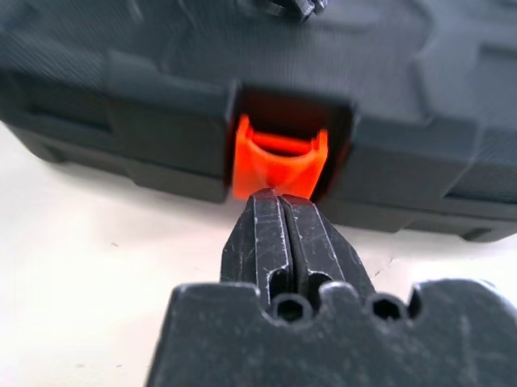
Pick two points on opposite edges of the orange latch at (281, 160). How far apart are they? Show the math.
True size ≈ 2.7 cm
Opposite edges: (233, 155), (324, 165)
Size in pixels = √((324 - 233)² + (165 - 155)²) = 92 px
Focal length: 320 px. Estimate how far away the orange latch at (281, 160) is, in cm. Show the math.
Distance = focal length · true size / size in pixels = 320 · 2.7 / 92 = 9.4 cm
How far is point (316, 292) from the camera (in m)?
0.061
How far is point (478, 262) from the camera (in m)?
0.137
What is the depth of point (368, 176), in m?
0.099
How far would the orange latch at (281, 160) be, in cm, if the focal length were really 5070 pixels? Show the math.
Distance = focal length · true size / size in pixels = 5070 · 2.7 / 92 = 148.8 cm
